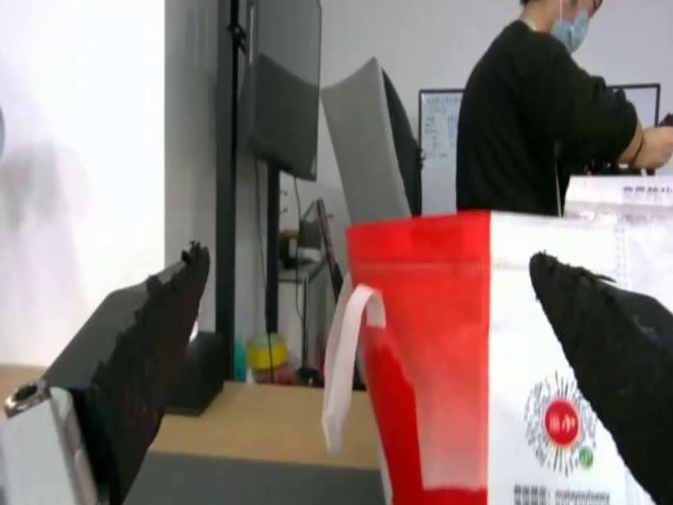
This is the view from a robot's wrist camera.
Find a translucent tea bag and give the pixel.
I don't see the translucent tea bag anywhere in the frame.

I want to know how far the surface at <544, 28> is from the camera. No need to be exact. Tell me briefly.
The surface at <544, 28> appears at a camera distance of 48in.

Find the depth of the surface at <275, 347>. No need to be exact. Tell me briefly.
From where the picture was taken, the surface at <275, 347> is about 43in away.

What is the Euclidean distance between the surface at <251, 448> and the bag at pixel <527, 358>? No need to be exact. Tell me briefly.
The surface at <251, 448> and the bag at pixel <527, 358> sit about 20in from each other.

